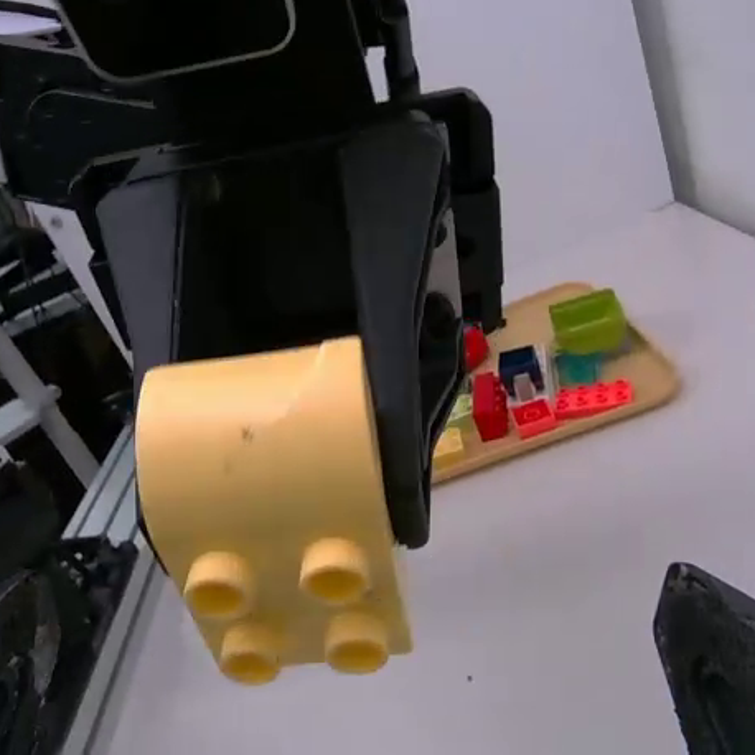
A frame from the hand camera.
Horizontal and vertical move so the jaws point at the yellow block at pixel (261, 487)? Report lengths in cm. 1 cm to the left; 2 cm up.
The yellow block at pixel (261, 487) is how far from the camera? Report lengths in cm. Approximately 8 cm.
